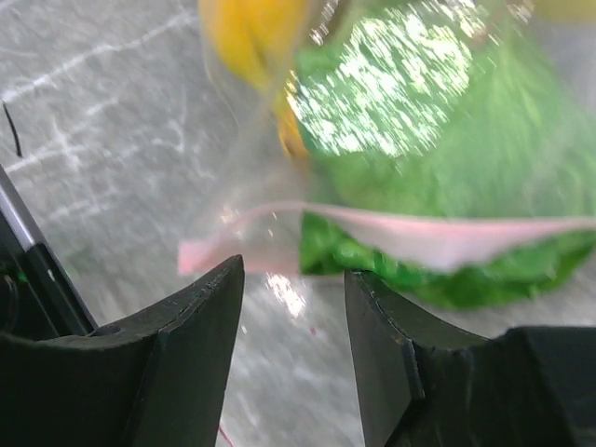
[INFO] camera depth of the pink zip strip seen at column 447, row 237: 116 millimetres
